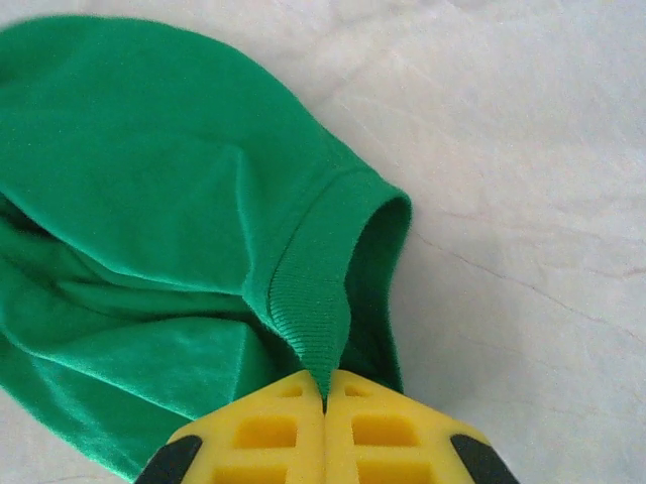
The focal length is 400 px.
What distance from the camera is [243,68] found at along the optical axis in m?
0.218

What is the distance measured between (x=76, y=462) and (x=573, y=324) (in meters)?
0.321

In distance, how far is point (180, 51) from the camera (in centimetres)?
22.6

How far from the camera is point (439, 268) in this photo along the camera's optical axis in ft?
0.641

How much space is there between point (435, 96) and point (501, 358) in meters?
0.132

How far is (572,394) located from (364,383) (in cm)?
14.3

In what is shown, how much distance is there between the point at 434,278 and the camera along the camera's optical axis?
7.71 inches

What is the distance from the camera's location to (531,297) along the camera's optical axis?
181 mm

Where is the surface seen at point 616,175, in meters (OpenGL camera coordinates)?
(0.130, 0.029, -0.171)

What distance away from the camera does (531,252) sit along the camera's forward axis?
182 millimetres

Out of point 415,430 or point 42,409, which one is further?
point 42,409

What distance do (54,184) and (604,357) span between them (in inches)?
10.79

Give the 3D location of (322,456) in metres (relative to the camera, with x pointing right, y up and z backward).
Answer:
(0.001, -0.033, -0.061)

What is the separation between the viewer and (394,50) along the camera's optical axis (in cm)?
20.7

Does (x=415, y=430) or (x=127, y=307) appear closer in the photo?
(x=415, y=430)

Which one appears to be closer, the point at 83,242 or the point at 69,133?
the point at 83,242

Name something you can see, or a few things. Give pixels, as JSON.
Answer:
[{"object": "ribbed hem", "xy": [308, 303]}]

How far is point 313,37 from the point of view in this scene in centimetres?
22.4
